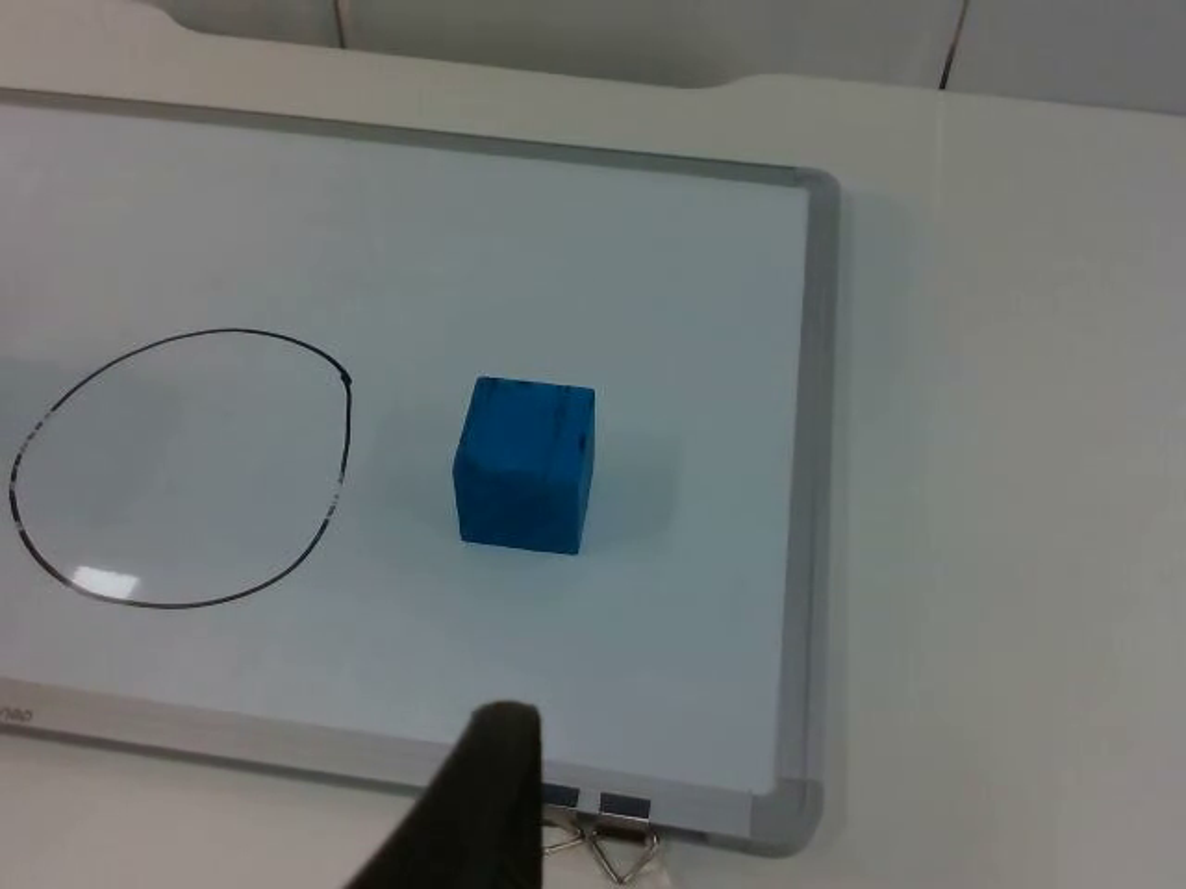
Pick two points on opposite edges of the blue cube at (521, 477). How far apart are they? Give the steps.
Real size ≈ 6.9 cm
Edges: (512, 547), (534, 382)
Apparent size = sqrt((534 - 512)^2 + (547 - 382)^2) = 166 px
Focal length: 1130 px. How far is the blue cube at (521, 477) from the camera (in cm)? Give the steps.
Distance from the camera = focal length * real size / apparent size = 1130 * 6.9 / 166 = 47.0 cm
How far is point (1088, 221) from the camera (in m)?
0.622
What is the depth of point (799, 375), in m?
0.538
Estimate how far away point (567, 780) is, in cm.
40.6
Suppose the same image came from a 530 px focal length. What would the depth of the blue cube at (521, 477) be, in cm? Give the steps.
Distance from the camera = focal length * real size / apparent size = 530 * 6.9 / 166 = 22.0 cm
